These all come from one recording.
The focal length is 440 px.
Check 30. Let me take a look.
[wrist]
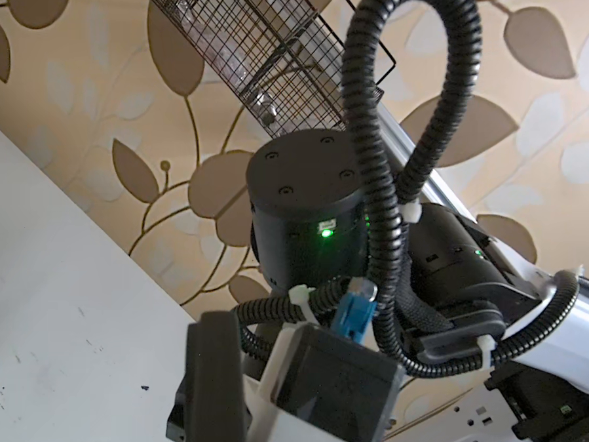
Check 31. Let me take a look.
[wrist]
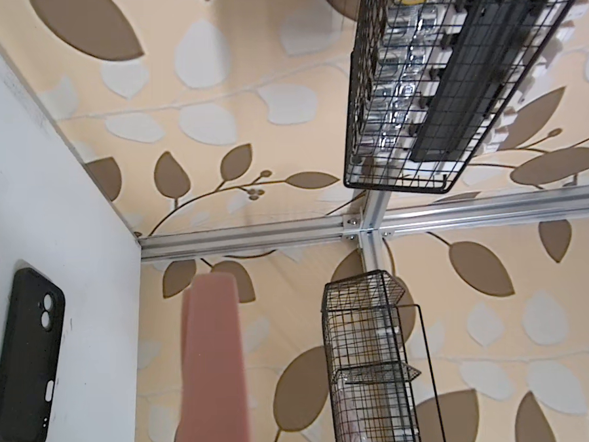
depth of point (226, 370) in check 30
8.3 centimeters

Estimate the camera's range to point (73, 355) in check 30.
47.2 centimeters

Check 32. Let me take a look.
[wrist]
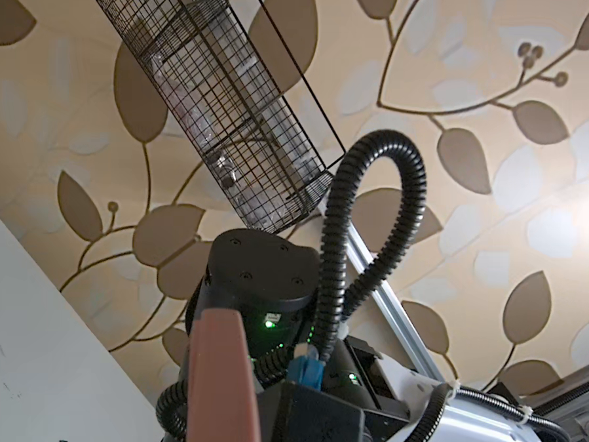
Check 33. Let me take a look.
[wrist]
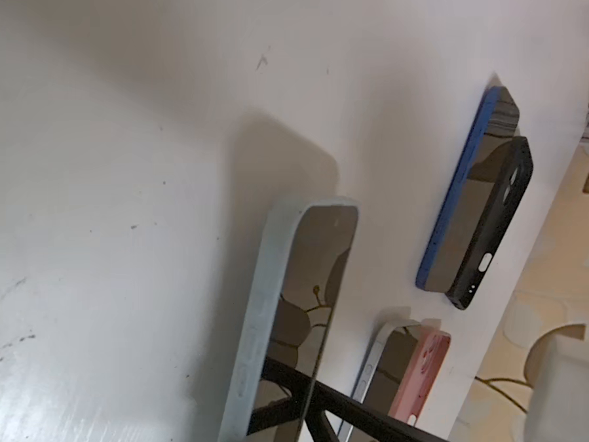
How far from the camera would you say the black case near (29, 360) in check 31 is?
35.9 centimeters

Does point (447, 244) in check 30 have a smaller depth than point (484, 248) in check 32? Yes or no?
yes

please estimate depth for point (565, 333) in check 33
73.8 centimeters

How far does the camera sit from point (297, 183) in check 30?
20.5 centimeters

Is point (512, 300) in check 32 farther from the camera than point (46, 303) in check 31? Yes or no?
yes

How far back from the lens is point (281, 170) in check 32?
63.9 centimeters

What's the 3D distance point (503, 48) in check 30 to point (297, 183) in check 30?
54.5 centimeters

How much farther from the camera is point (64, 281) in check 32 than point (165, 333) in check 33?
52.3 centimeters

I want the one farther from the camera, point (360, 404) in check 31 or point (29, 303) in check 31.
point (360, 404) in check 31

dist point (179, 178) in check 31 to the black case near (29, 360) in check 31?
35.6 centimeters

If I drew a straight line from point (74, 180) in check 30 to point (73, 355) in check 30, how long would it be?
34.9 centimeters

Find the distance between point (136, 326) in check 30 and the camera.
59.1 centimeters

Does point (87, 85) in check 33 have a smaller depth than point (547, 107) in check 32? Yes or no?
yes

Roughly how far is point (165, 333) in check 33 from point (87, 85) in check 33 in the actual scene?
8.6 centimeters

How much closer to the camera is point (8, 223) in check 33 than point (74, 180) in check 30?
61.6 centimeters

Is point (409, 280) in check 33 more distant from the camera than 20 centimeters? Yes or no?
yes

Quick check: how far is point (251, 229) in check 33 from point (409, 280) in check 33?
20.1 centimeters

